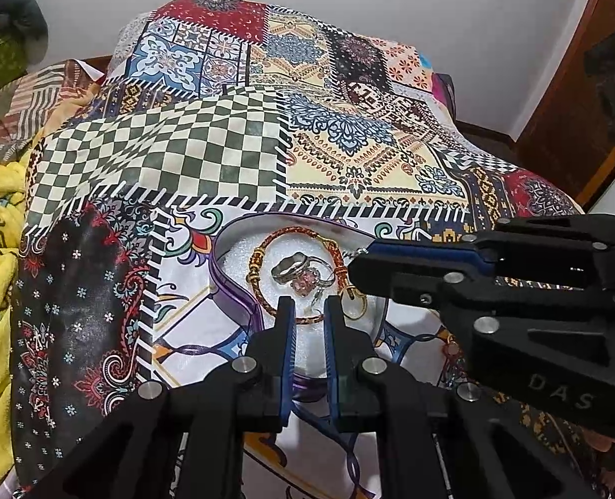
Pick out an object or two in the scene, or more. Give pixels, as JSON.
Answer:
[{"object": "braided bracelet", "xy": [261, 252]}]

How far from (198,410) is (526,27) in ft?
7.119

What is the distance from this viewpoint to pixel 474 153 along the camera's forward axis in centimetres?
47.6

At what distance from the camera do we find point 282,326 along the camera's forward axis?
0.099m

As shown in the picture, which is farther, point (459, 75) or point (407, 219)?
point (459, 75)

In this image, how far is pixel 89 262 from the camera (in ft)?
0.514

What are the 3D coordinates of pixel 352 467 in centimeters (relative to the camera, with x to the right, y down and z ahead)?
(2.1, 10.6, 12.0)

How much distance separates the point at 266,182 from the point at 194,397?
180mm

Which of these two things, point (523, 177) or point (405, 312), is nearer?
point (405, 312)

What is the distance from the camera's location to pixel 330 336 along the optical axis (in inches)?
3.77

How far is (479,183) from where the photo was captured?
281mm

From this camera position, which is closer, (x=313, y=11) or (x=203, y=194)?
(x=203, y=194)

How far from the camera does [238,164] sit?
0.730ft

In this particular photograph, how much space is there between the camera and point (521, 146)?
5.561ft

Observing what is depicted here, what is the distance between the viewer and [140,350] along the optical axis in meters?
0.140

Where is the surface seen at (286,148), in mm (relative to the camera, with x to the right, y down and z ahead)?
(-17, -82, 240)

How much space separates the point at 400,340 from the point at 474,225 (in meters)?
0.147
